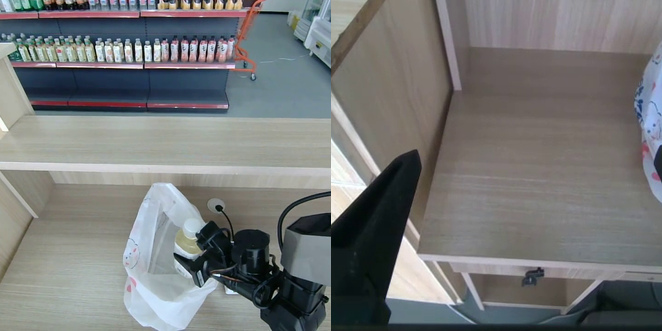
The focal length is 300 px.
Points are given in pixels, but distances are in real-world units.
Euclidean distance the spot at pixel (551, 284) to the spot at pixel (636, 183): 58.9 cm
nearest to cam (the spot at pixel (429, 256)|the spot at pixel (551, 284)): the spot at pixel (429, 256)
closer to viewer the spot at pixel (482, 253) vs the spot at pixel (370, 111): the spot at pixel (370, 111)
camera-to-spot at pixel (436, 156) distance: 54.5 cm
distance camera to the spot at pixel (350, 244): 8.5 cm
